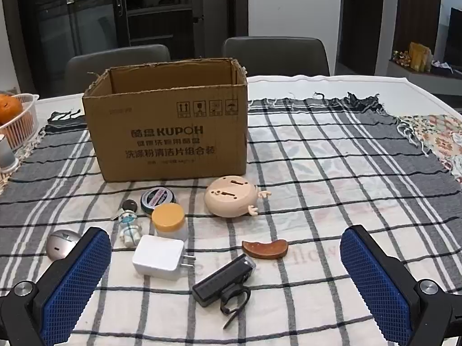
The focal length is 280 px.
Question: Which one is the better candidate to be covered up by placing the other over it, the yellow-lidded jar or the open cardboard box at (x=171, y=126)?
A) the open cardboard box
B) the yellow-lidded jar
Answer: B)

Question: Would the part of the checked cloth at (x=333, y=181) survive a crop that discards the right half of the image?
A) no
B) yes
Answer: A)

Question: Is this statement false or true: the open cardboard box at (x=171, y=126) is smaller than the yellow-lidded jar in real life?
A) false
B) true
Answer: A)

